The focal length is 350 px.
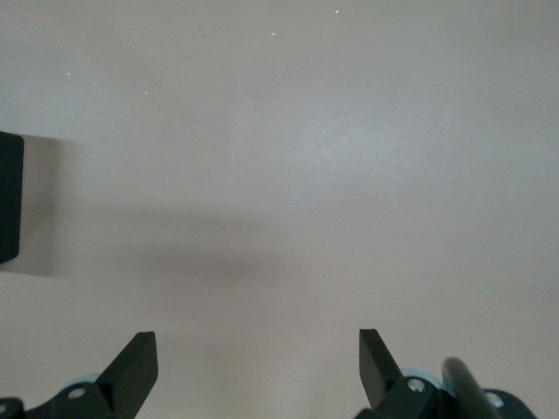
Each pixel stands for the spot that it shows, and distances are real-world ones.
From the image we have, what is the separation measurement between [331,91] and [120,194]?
0.411m

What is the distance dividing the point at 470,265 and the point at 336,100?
1.242 ft

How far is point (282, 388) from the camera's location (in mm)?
648

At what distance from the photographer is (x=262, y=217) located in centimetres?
61.2

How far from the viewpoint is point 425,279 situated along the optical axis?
24.37 inches

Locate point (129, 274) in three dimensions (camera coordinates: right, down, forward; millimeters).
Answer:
(-274, 119, 627)

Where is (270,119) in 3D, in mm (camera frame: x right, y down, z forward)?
(-16, -154, 593)

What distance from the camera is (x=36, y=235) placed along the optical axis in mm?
621

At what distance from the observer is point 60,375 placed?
0.651 meters

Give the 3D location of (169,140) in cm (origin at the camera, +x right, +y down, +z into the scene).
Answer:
(-19.1, -12.1, 59.9)

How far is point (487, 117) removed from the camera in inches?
23.04

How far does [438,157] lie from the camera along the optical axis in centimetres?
59.4

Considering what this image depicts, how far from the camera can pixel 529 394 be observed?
2.097ft

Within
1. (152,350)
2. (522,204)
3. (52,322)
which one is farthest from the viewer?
(52,322)

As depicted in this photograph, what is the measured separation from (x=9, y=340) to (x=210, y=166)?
1.658 ft

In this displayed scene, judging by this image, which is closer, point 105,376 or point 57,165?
point 105,376

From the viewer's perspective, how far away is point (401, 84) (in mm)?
582

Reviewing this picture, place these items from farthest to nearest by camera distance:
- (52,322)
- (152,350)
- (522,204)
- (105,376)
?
(52,322) → (522,204) → (152,350) → (105,376)

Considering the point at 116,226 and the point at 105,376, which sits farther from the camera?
the point at 116,226

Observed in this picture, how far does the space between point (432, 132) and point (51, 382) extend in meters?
0.840

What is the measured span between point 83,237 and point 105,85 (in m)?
0.272

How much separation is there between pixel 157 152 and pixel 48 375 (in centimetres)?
47.7
